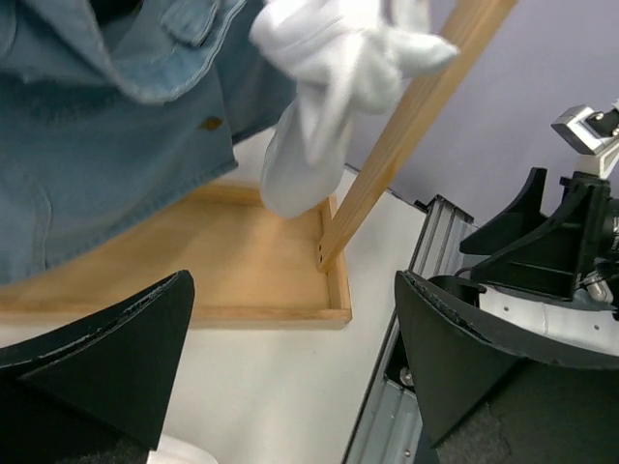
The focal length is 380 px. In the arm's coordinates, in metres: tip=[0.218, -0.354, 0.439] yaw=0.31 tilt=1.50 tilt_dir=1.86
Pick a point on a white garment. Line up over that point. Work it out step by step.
White garment: at (349, 55)
Where the gripper would land: (213, 431)
Offset right in the picture ≈ 0.017 m
Offset up in the picture ≈ 0.114 m
Picture right, in the arm's axes = (cos(yaw), sin(yaw)) = (cos(0.31), sin(0.31)) = (0.952, 0.305)
Picture up, in the arm's axes = (-sin(yaw), cos(yaw)) = (-0.305, 0.952)
Move = offset right × picture right + offset up × picture up = 0.017 × (0.952, 0.305) + 0.114 × (-0.305, 0.952) = (-0.019, 0.114) m
Target = tip + move = (0.218, -0.354) + (-0.019, 0.114) = (0.199, -0.240) m
Distance to move = √((-0.019)² + 0.114²) = 0.116 m
Lined up before the move (within 0.02 m)? 0.116 ≥ 0.02, so no
